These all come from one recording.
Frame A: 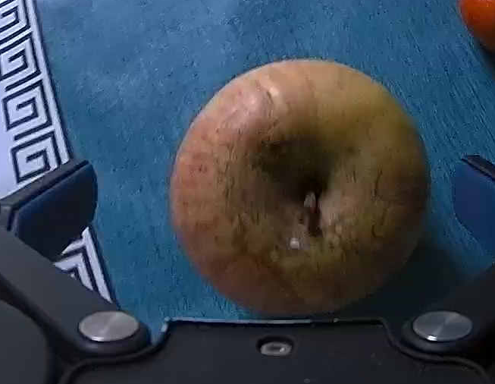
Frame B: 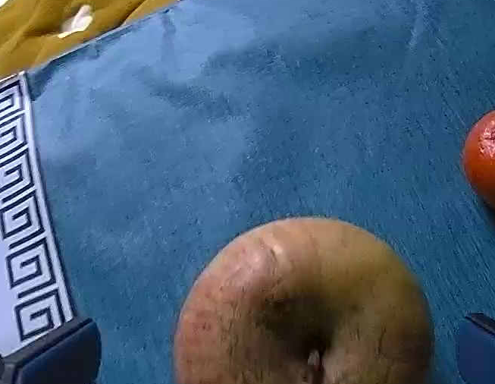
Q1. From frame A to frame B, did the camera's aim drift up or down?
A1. Up

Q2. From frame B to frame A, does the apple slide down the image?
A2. No

